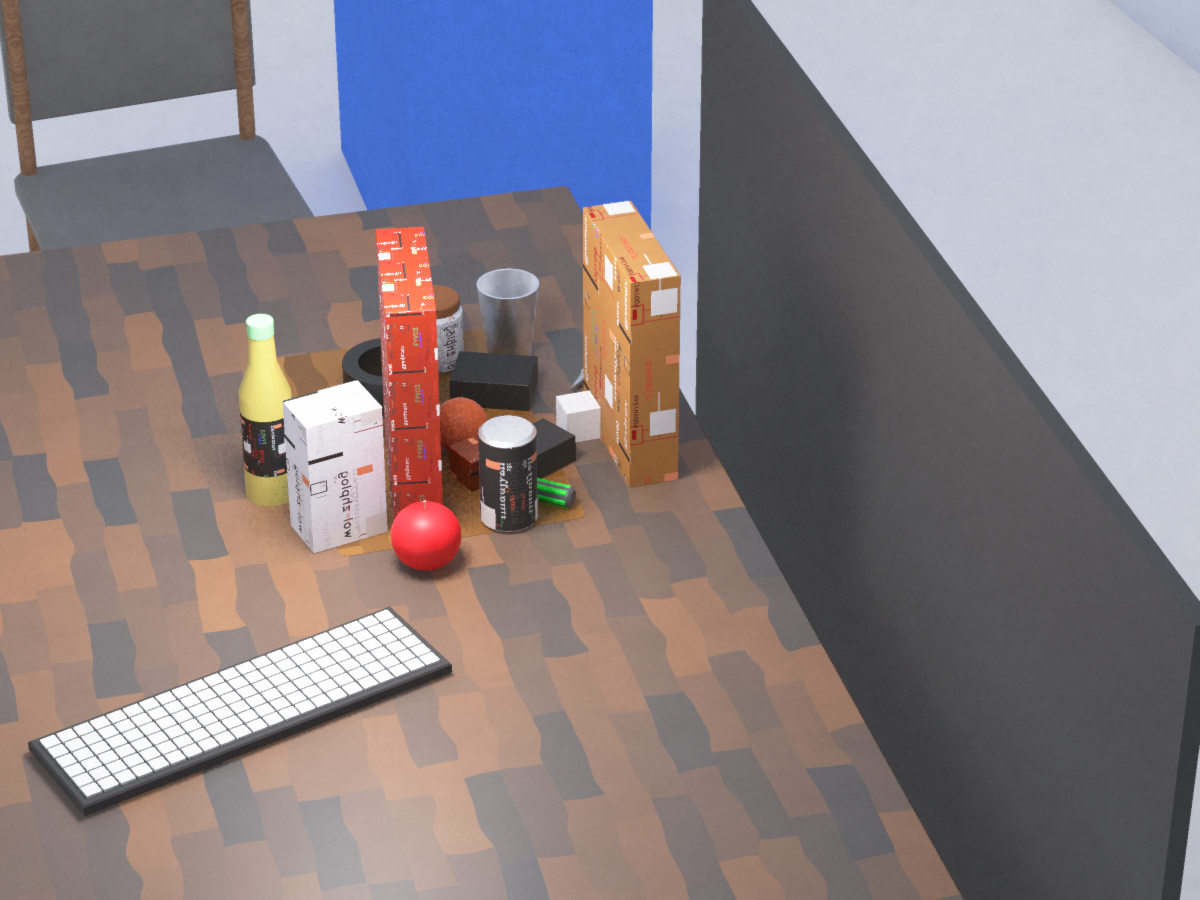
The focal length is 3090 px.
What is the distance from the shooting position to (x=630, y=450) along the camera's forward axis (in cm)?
359.1

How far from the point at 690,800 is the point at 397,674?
362 mm

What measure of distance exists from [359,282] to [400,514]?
2.149 ft

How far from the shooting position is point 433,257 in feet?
13.429

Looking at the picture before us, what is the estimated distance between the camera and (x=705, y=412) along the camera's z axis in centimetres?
447.8

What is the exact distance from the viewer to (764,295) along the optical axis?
13.423 feet

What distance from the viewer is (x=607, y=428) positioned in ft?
12.058

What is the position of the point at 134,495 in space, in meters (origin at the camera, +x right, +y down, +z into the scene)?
(-0.544, 0.053, 3.606)

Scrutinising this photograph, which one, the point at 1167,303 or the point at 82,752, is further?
the point at 1167,303

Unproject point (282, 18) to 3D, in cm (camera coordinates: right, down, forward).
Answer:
(-70.3, -95.5, 683.9)

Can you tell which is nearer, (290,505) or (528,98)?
(290,505)

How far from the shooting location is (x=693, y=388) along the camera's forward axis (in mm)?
5498

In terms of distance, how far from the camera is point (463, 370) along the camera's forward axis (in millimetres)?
3773

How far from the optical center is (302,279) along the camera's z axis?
13.264 ft

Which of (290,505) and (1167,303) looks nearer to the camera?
(290,505)

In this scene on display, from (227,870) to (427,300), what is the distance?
2.301ft

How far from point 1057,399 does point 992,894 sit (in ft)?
6.777
